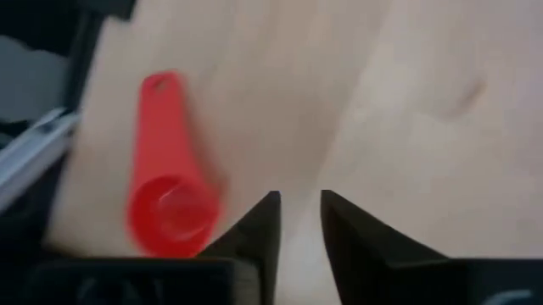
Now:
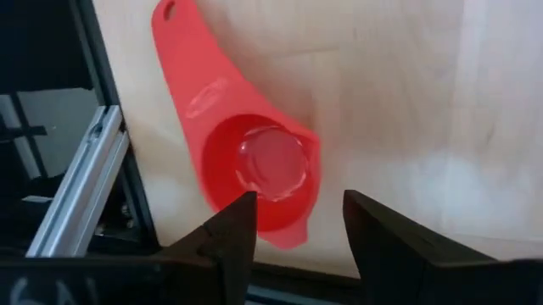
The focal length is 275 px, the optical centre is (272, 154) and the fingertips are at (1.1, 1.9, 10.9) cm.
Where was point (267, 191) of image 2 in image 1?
[170, 231]
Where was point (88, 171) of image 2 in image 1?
[26, 159]
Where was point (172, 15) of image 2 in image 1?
[160, 87]
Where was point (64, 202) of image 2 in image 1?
out of view
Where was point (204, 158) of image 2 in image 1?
[139, 193]
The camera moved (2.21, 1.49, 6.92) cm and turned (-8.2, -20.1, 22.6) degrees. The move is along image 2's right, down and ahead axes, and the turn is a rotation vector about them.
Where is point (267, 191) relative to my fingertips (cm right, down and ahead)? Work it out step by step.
Same point in image 1: (170, 231)
Lens distortion: small
Corrected for the turn = (170, 231) rotated by (8.2, 20.1, -22.6) degrees = (297, 200)
Parallax in x = 297 − 267 = 30 px
Pixels from centre = 297 − 272 = 25 px
Depth = (focal length × move right − pixels from centre × move ahead) ÷ parallax = (275 × 2.21 − 25 × 6.92) ÷ 30 = (607.75 − 173) ÷ 30 = 434.75 ÷ 30 = 14.5 cm
Right of the camera = (x − centre x) × depth ÷ focal length = (267 − 272) × 14.5 ÷ 275 = -0.3 cm
Down from the camera = (y − centre y) × depth ÷ focal length = (191 − 154) × 14.5 ÷ 275 = 2.0 cm
From the fingertips = (right, down, depth) − fingertips = (-0.3, 2.0, 14.5) − (1.1, 1.9, 10.9) = (-1.4, 0.1, 3.6) cm
Is that point where the fingertips would close? no
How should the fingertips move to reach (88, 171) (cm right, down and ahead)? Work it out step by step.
Same point in image 1: (26, 159)
Lens distortion: small
Corrected for the turn = (26, 159) rotated by (8.2, 20.1, -22.6) degrees = (171, 182)
Parallax in x = 171 − 88 = 83 px
Pixels from centre = 171 − 272 = -101 px
Depth = (focal length × move right − pixels from centre × move ahead) ÷ parallax = (275 × 2.21 − (-101) × 6.92) ÷ 83 = (607.75 − (-698.92)) ÷ 83 = 1306.67 ÷ 83 = 15.7 cm
Right of the camera = (x − centre x) × depth ÷ focal length = (88 − 272) × 15.7 ÷ 275 = -10.5 cm
Down from the camera = (y − centre y) × depth ÷ focal length = (171 − 154) × 15.7 ÷ 275 = 1.0 cm
From the fingertips = (right, down, depth) − fingertips = (-10.5, 1.0, 15.7) − (1.1, 1.9, 10.9) = (-11.6, -0.9, 4.8) cm
Is that point where the fingertips would close? no
